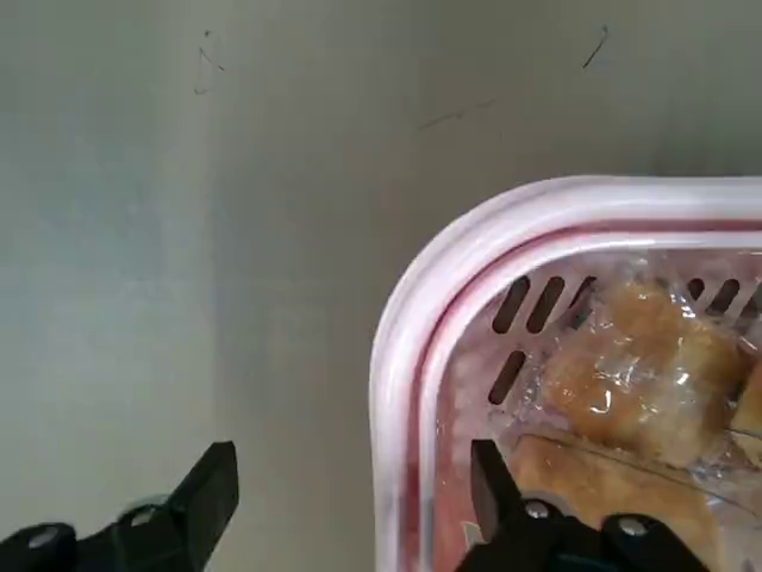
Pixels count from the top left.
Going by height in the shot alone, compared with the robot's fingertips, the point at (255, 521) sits lower.
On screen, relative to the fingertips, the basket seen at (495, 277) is higher.
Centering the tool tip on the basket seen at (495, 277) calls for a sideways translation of 45 mm right.
